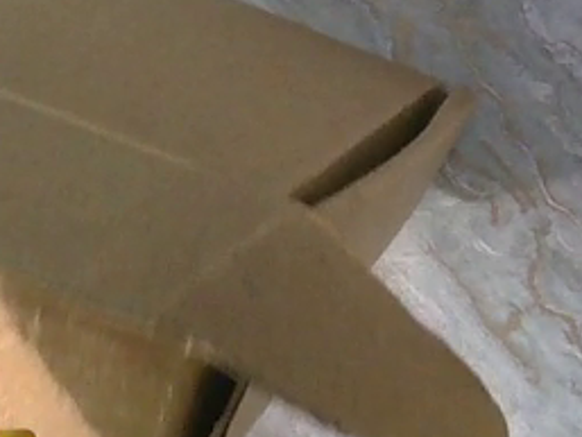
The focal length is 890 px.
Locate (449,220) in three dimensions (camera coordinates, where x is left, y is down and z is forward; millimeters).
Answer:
(-43, 1, 238)

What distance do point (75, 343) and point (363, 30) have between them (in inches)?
6.11

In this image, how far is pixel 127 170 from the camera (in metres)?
0.114

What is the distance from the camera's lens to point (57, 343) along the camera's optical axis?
10.2cm

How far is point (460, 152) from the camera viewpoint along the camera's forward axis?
23.4 centimetres

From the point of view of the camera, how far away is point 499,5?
0.224 meters

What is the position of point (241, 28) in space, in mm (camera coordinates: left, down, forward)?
(12, -46, 211)

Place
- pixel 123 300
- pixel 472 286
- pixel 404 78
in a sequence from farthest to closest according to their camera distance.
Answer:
pixel 472 286 > pixel 404 78 > pixel 123 300

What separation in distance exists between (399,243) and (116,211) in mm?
149

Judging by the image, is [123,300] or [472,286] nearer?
[123,300]

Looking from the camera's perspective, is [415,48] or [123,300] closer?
[123,300]

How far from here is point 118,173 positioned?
0.370ft

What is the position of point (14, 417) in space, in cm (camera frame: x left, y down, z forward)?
(3.3, 2.3, 11.1)

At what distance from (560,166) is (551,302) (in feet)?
0.121

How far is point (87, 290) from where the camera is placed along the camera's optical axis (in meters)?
0.088

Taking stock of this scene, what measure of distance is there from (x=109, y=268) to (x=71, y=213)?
0.011 meters

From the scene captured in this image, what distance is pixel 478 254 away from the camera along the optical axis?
23.8cm

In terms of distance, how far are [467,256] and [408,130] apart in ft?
0.203

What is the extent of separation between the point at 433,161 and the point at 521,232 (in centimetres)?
3.8

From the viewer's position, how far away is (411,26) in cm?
23.1

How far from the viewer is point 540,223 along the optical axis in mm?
232

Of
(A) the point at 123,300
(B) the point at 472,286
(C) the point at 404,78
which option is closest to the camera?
(A) the point at 123,300
